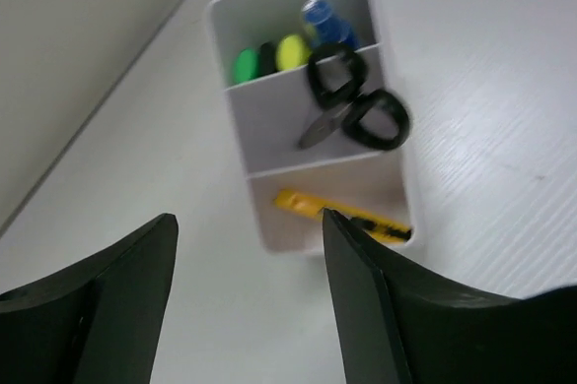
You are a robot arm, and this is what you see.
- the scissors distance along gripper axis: 8 cm.
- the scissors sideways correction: Right 5 cm.
